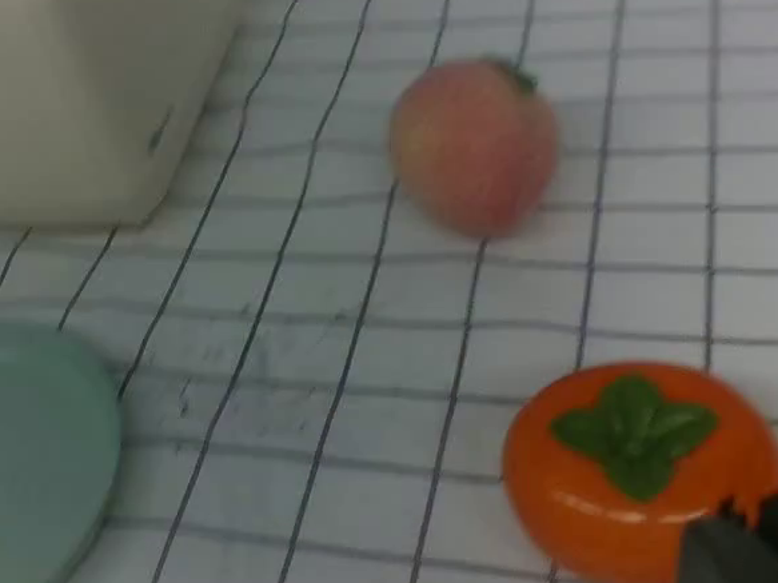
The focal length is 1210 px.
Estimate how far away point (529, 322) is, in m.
0.508
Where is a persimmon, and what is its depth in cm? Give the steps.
Location: (641, 448)
Edge pixels: (538, 545), (732, 388)
Apparent size = sqrt((732 - 538)^2 + (545 - 388)^2) = 250 px
True size ≈ 8.0 cm
Distance from the camera = focal length * true size / apparent size = 1210 * 8.0 / 250 = 38.7 cm
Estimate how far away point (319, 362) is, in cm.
51.9
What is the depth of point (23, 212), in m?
0.596
